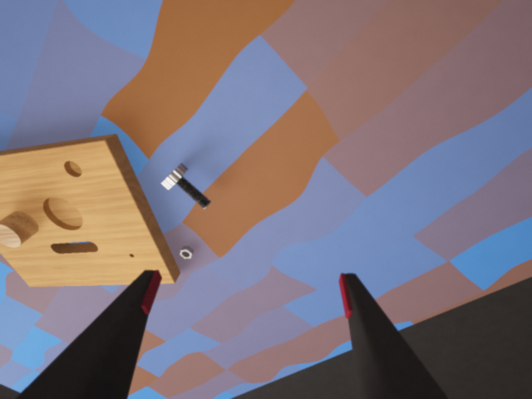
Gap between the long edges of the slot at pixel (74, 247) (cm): 1
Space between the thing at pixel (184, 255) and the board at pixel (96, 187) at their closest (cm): 1
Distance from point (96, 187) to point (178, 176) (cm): 7
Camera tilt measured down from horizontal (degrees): 57
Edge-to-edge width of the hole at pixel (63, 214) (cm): 3
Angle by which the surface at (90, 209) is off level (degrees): 0
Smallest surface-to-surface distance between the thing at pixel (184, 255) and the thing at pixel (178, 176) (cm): 5
